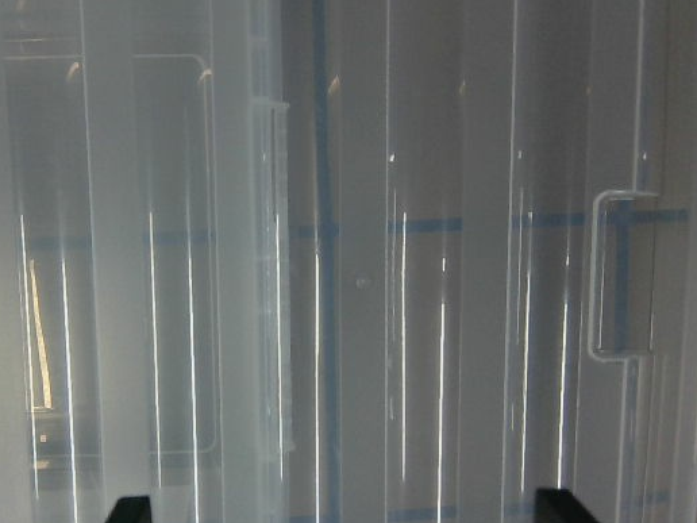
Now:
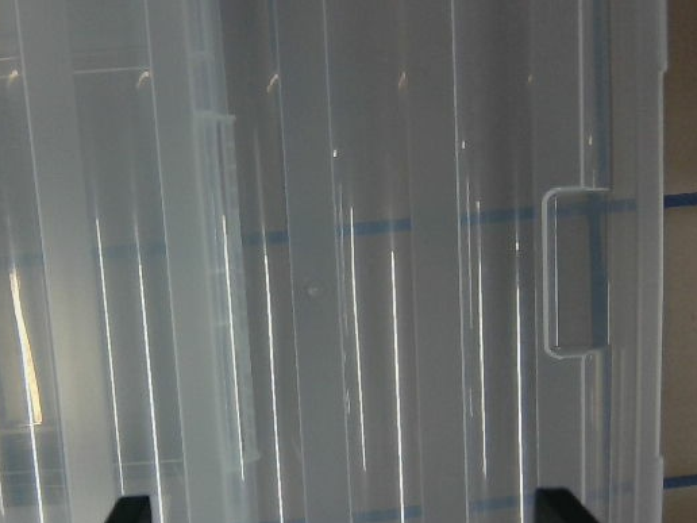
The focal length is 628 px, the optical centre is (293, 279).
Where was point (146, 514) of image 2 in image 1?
on the gripper
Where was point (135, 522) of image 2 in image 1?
on the gripper
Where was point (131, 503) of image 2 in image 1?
on the gripper
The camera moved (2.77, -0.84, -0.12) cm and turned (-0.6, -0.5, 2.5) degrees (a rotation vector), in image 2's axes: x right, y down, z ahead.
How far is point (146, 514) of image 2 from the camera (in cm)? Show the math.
Match in image 1: it moves with the camera, so can't triangulate
Estimated depth ≈ 14.0 cm
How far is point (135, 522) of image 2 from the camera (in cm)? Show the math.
Match in image 1: it moves with the camera, so can't triangulate
Estimated depth ≈ 13.2 cm
